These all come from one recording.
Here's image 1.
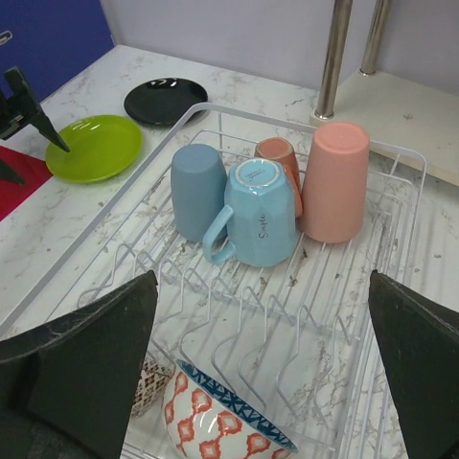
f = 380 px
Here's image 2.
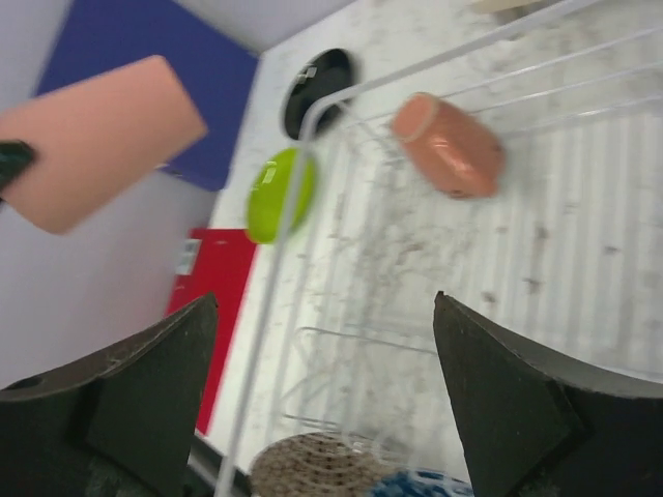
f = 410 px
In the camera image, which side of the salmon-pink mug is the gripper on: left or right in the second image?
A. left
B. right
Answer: A
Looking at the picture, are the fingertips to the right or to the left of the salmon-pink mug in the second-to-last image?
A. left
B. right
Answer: A
